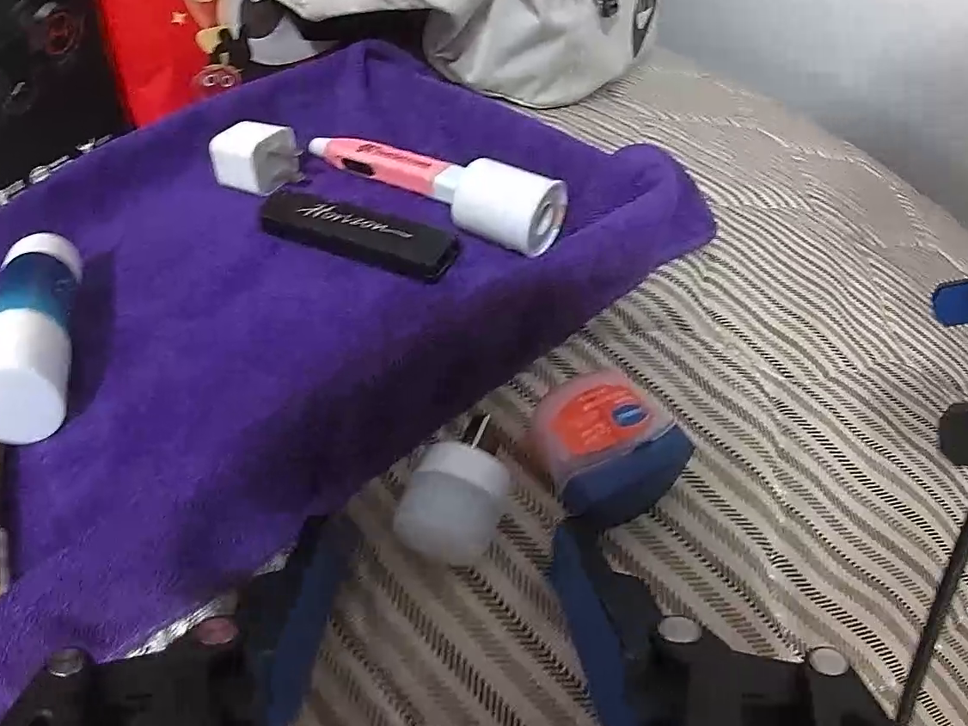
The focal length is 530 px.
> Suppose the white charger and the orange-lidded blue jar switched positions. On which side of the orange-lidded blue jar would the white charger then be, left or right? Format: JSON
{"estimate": "right"}
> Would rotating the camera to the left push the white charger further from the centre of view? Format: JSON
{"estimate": "no"}
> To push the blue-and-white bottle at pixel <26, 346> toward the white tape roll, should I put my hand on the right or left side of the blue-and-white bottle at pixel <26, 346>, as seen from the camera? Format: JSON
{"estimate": "left"}
